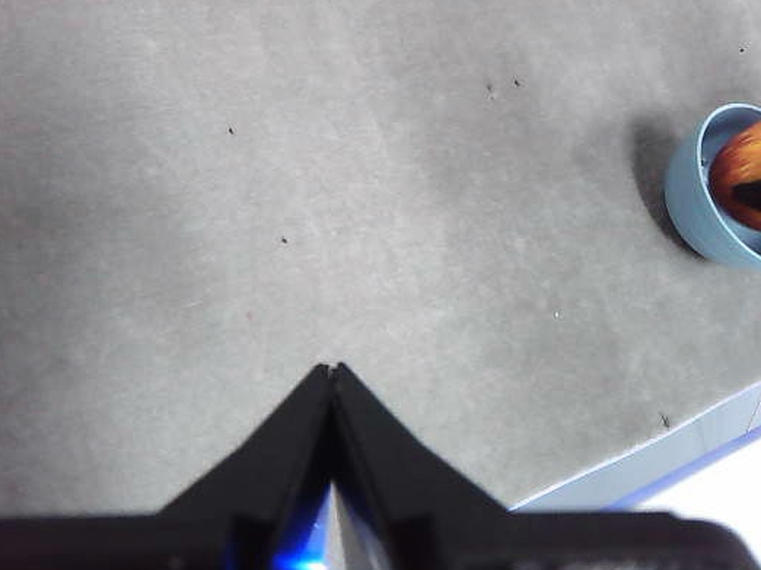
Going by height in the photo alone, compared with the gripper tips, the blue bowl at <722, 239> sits higher.
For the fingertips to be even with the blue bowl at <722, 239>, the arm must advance 30.7 centimetres.
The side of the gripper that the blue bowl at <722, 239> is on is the right.
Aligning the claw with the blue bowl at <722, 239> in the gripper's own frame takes 25.6 centimetres right and 7.5 centimetres down.
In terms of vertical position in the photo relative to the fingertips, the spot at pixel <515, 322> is further up.
